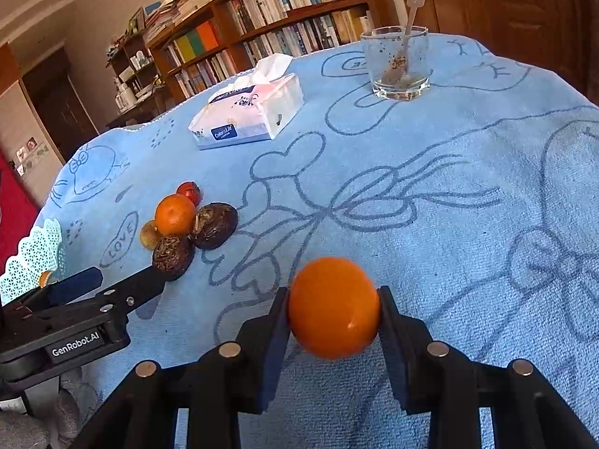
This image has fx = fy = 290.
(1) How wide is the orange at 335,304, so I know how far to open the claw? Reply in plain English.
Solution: The estimated width of the orange at 335,304 is 1.4in.
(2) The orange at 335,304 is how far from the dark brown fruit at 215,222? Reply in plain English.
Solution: The Euclidean distance from the dark brown fruit at 215,222 to the orange at 335,304 measures 5.4in.
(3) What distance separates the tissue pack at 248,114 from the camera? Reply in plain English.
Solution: From where the picture was taken, the tissue pack at 248,114 is about 11.0in away.
